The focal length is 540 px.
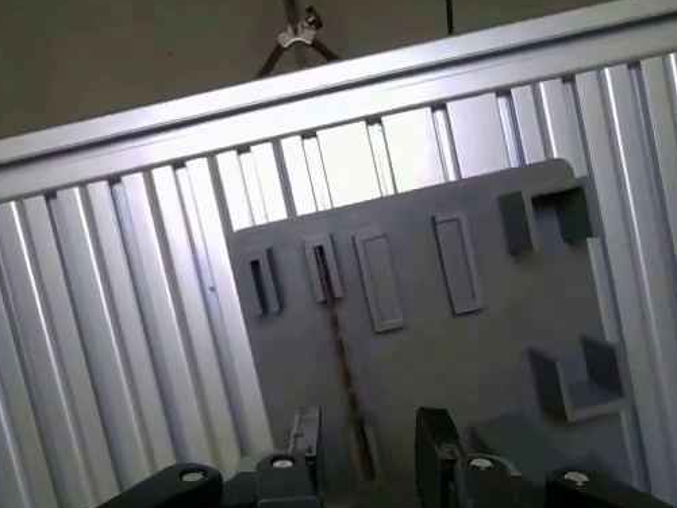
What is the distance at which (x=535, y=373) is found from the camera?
1.031ft

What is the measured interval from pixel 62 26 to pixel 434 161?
1036 millimetres

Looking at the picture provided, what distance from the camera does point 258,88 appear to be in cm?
31.7

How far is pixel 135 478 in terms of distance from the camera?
12.31 inches

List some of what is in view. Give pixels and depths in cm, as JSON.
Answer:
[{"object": "grey holder tray", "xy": [474, 383], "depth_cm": 31.5}]

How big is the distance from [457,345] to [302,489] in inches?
9.06

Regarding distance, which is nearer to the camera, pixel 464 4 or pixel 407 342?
pixel 407 342

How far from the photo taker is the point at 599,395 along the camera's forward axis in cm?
29.1

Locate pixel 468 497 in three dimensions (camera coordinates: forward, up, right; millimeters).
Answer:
(93, -44, 23)

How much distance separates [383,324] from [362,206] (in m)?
0.069

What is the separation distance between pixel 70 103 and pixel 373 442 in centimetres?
102.5

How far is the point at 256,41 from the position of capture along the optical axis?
1061 millimetres

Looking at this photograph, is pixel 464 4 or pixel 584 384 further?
pixel 464 4

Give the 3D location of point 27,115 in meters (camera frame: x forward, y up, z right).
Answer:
(1.061, 0.277, -0.621)

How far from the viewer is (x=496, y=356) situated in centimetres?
31.5

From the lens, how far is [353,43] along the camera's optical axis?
108.0 centimetres

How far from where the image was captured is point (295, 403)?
31.3 centimetres

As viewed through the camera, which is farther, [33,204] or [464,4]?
[464,4]
